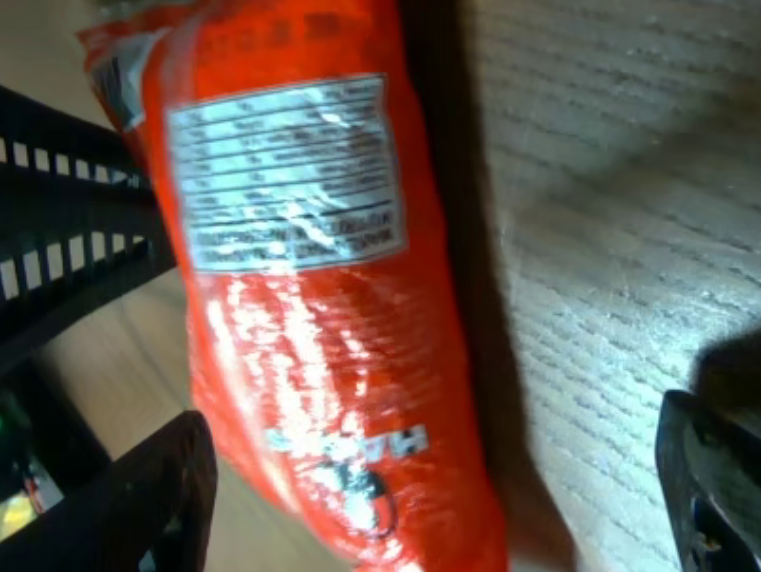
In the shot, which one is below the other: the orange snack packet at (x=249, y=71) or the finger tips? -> The finger tips.
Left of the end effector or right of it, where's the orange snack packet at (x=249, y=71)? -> left
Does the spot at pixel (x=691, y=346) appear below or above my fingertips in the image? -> Above.
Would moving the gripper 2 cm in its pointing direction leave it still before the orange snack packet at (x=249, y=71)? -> Yes.
